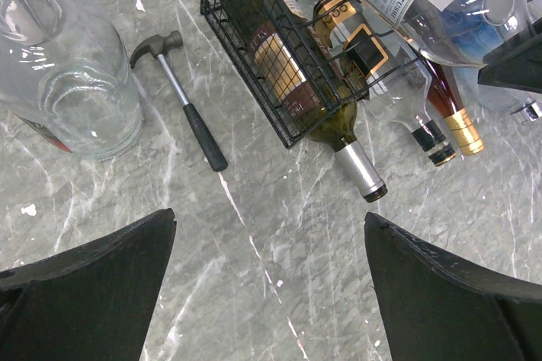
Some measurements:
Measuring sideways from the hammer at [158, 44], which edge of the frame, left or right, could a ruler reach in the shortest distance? left
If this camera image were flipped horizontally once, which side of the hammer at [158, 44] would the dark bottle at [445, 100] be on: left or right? left
